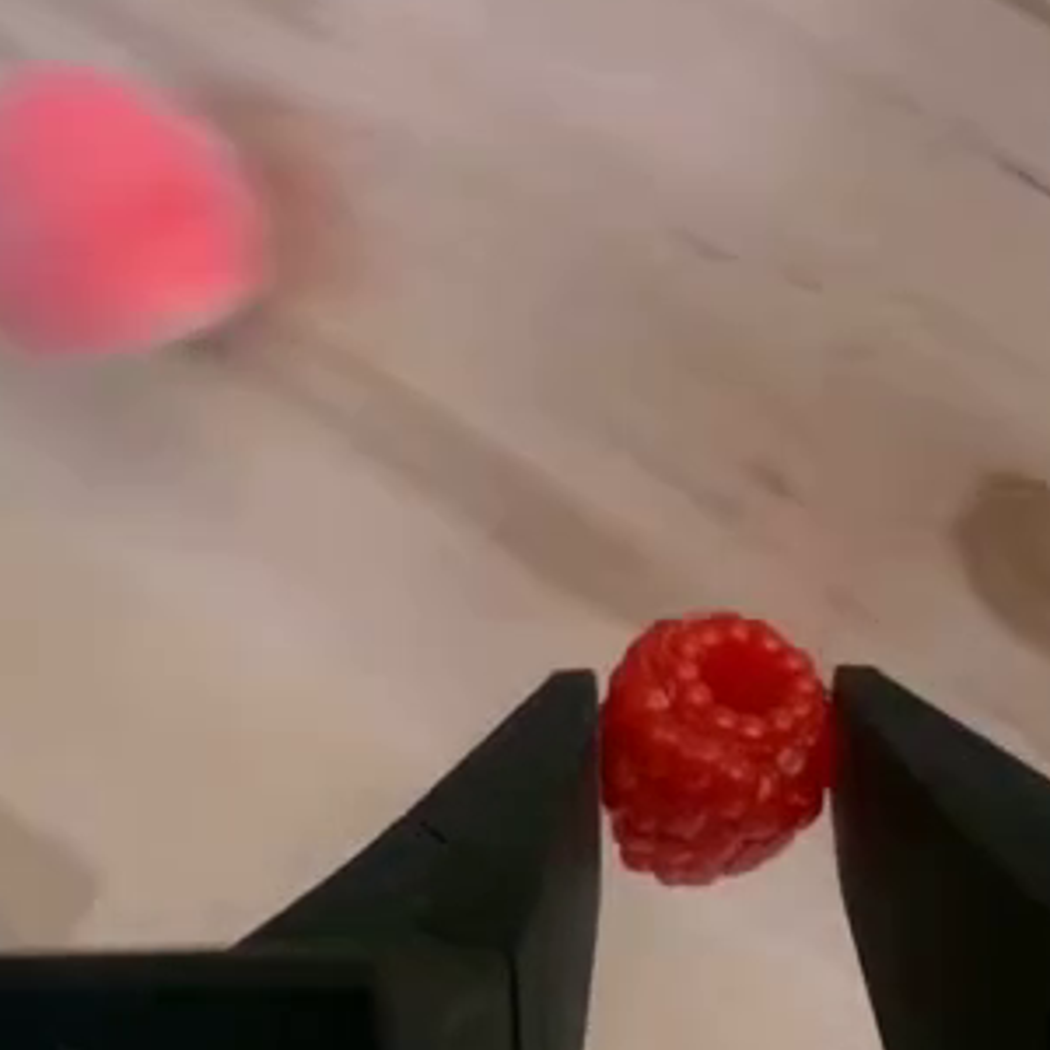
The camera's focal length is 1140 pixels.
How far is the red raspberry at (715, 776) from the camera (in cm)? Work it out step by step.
Actual size ≈ 2.3 cm
Opposite edges: (715, 614), (715, 880)
Size in pixels = 880 - 614 = 266 px
Depth = focal length · actual size / size in pixels = 1140 · 2.3 / 266 = 9.9 cm
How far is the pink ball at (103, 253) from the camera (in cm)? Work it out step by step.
Actual size ≈ 3.0 cm
Opposite edges: (103, 71), (103, 355)
Size in pixels = 355 - 71 = 284 px
Depth = focal length · actual size / size in pixels = 1140 · 3.0 / 284 = 12.0 cm
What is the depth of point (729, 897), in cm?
15.1
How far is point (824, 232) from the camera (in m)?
0.123
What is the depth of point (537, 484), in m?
0.139
